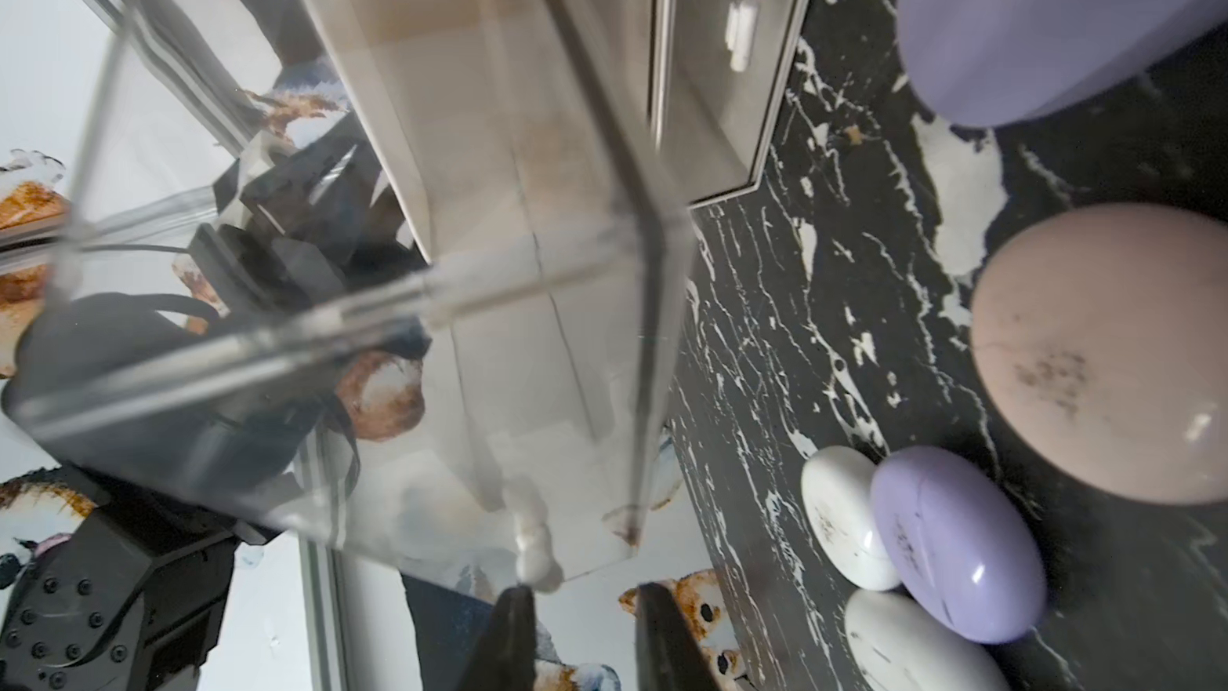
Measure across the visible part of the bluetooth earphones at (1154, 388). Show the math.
Real span ≈ 4.6 cm
Edge pixels: (1148, 502), (1164, 207)
Apparent span = √((1164 - 1148)² + (502 - 207)²) = 295 px
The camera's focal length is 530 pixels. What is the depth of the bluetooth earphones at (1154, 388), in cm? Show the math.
Depth = focal length · real span / apparent span = 530 · 4.6 / 295 = 8.3 cm
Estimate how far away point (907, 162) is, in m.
0.15
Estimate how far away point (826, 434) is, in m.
0.24
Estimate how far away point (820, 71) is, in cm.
17.8
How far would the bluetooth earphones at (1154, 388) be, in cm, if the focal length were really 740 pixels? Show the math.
Depth = focal length · real span / apparent span = 740 · 4.6 / 295 = 11.5 cm
